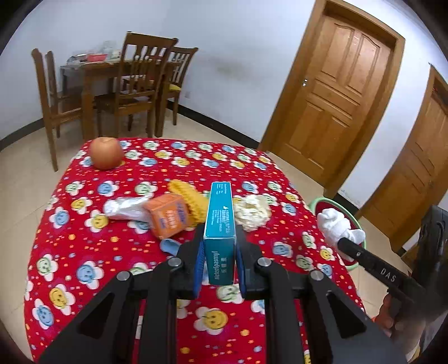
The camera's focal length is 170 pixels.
width (the teal box) (millimetres) = 18
est. distance the teal box at (220, 239) to the red smiley-print cloth at (80, 249) (millimetres) = 214
